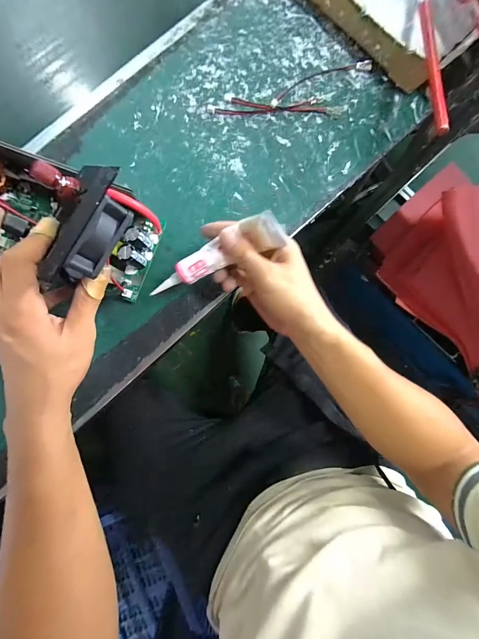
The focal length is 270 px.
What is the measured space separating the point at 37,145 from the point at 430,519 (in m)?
0.650

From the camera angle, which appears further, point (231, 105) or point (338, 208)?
point (338, 208)

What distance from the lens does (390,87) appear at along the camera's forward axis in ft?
1.063

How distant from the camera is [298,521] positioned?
0.331m

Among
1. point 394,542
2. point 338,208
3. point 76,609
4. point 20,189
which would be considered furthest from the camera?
point 338,208

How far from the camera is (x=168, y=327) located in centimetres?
31.4

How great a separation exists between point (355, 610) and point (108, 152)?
512 millimetres

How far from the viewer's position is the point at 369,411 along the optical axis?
0.305 meters

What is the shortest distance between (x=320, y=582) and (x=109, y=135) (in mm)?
523

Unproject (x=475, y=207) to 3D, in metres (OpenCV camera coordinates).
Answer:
(0.699, -0.335, 0.796)

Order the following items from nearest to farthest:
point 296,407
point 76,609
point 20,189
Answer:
point 76,609
point 20,189
point 296,407

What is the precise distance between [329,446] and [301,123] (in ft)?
1.450

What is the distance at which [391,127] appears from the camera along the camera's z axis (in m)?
0.321

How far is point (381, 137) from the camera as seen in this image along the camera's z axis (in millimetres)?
319

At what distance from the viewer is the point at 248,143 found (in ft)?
1.037

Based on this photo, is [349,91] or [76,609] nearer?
[76,609]

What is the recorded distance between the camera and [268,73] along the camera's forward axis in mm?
322

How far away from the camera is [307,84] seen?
32.2cm

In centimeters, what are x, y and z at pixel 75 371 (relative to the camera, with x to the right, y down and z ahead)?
(-13.5, 4.2, 22.9)

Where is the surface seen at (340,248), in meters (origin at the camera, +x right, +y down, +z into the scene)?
(0.432, -0.305, 1.156)

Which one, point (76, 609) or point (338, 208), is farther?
point (338, 208)

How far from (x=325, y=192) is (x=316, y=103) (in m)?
0.111

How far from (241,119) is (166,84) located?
0.327 feet
